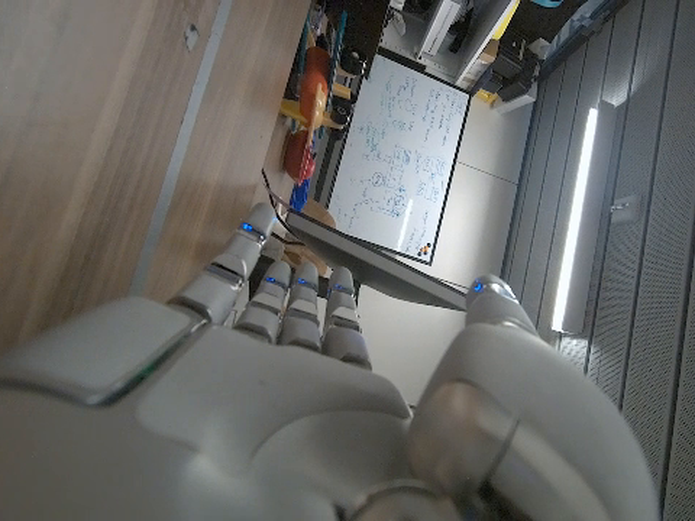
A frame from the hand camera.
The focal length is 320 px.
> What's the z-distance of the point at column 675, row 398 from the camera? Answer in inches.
45.4
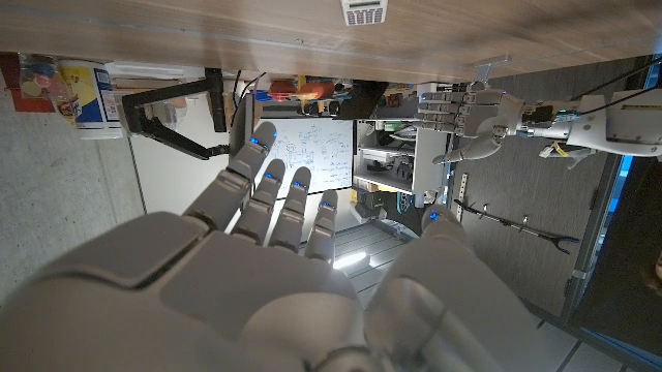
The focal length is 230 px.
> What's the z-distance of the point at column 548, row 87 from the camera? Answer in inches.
64.1
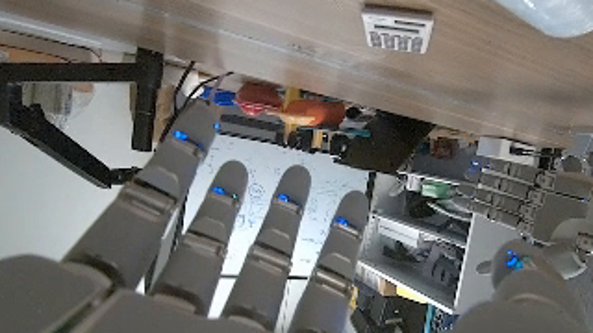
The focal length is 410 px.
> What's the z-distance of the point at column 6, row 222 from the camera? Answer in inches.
85.4
